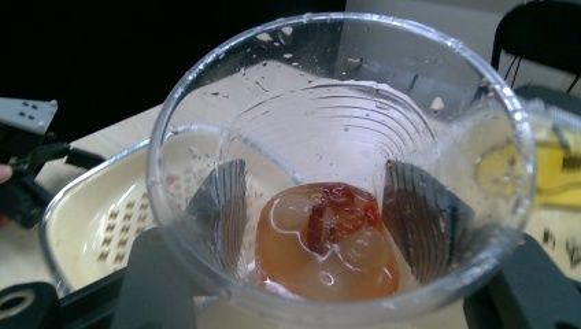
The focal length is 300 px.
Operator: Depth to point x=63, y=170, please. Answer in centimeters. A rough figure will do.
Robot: 38 centimeters.
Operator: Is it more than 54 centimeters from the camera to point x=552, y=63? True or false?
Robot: True.
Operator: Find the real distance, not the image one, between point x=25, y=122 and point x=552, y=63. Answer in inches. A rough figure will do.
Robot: 42 inches.
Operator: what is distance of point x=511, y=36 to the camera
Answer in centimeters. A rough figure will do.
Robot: 81 centimeters.
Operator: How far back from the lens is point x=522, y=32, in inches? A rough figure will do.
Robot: 31 inches.
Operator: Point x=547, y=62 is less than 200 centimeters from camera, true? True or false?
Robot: True.
